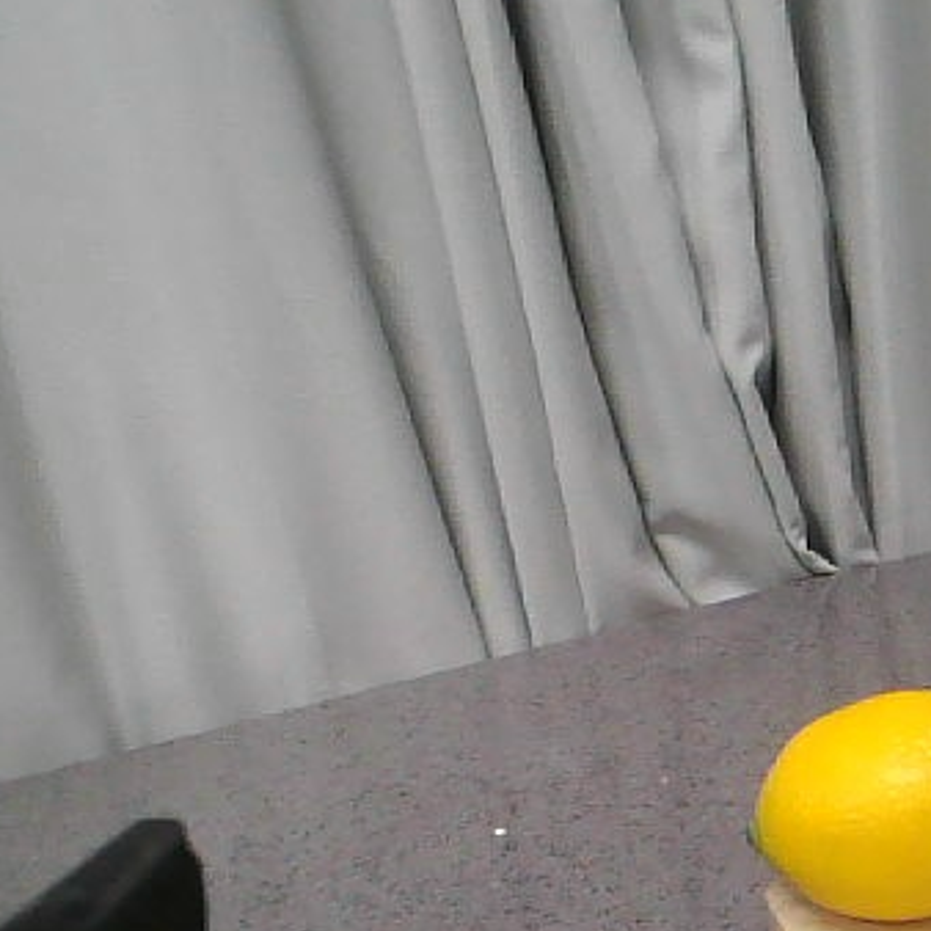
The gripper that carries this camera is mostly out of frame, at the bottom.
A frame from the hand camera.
At what distance from the camera does the lemon at pixel 902,805 appear? Round it. Tell me briefly. -> It's 38 cm away.
In image terms, is the lemon at pixel 902,805 left of the end effector? True or false? -> false
